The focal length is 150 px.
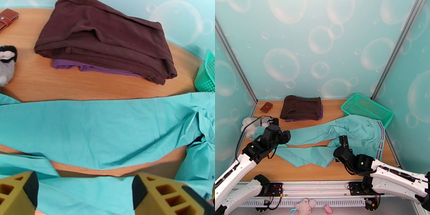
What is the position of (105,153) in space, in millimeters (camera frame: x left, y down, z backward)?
(3, 91, -287)

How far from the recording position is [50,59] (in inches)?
12.73

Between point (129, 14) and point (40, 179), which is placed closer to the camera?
point (40, 179)

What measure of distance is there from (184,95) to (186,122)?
0.303ft

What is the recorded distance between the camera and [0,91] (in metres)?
0.255

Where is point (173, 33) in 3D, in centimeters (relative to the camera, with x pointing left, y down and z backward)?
(-31.8, -33.6, -56.2)

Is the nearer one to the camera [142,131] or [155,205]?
[155,205]

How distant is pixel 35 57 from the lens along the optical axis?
12.27 inches

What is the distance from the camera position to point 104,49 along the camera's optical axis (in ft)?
0.985

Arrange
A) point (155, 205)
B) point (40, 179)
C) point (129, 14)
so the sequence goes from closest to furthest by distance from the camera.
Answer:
point (155, 205)
point (40, 179)
point (129, 14)

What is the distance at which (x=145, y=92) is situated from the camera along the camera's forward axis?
386 mm

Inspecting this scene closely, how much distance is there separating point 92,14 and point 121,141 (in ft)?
1.087

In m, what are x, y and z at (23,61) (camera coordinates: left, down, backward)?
(0.194, -0.111, -0.298)

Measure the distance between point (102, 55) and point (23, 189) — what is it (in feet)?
0.943

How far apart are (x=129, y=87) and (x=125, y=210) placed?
29.2 cm

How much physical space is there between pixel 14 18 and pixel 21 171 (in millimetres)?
423

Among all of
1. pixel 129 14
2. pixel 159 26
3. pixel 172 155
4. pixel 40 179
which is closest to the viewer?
pixel 40 179

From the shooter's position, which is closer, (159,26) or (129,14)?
(159,26)

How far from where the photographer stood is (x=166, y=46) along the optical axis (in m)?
0.362

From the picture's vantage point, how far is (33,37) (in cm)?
33.2

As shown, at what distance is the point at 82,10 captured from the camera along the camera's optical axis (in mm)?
332

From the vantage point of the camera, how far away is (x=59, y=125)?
27.5 centimetres

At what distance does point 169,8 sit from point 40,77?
1.778 feet
